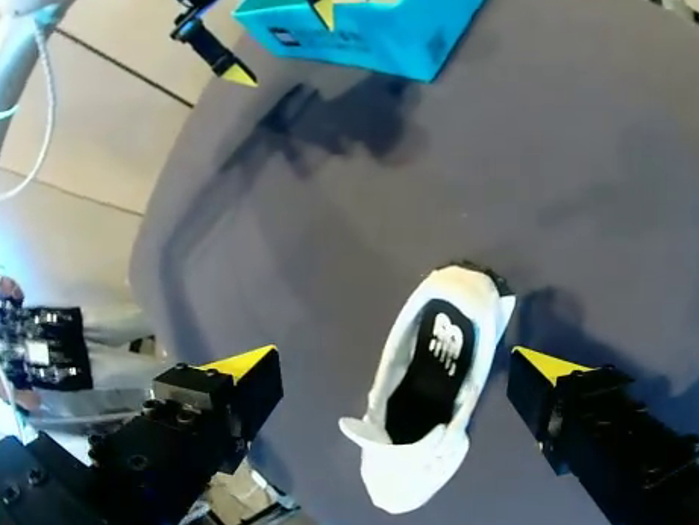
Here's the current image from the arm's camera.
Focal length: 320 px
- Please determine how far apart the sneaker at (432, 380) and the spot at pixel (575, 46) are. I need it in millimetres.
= 453
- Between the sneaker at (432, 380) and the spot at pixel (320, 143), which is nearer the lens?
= sneaker at (432, 380)
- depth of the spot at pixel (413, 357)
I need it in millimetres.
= 295
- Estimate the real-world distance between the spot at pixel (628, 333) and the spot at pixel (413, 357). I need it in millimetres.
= 229
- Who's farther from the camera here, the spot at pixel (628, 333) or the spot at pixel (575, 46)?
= spot at pixel (575, 46)
